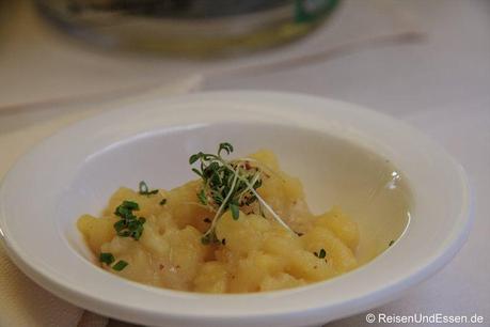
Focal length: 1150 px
1. Find the depth of the cress sprout garnish at <230, 186>.
Options: 6.3 in | 10.2 in | 27.1 in | 16.7 in
16.7 in
2. How much is the width of the cress sprout garnish at <230, 186>?
1.4 in
